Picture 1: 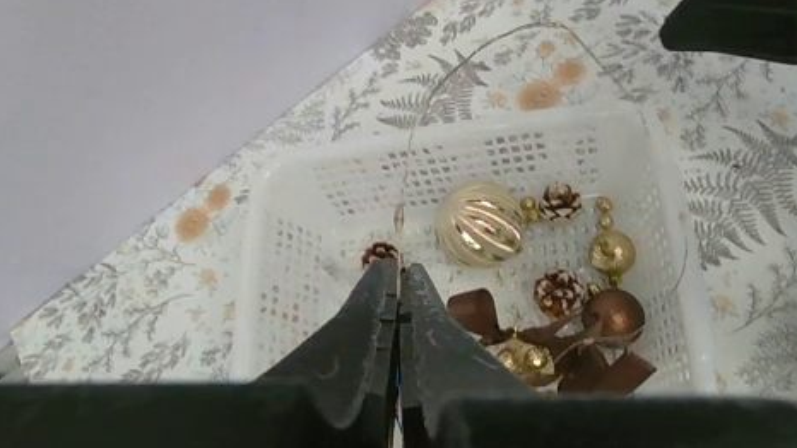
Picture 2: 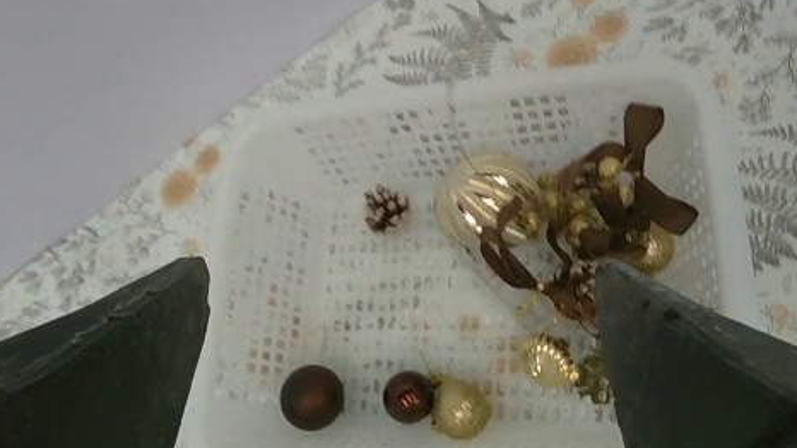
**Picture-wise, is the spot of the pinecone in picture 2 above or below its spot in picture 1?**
Above.

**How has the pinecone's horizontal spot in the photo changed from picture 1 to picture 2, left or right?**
Left.

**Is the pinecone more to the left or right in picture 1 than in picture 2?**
Right.

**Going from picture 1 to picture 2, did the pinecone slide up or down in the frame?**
Up.

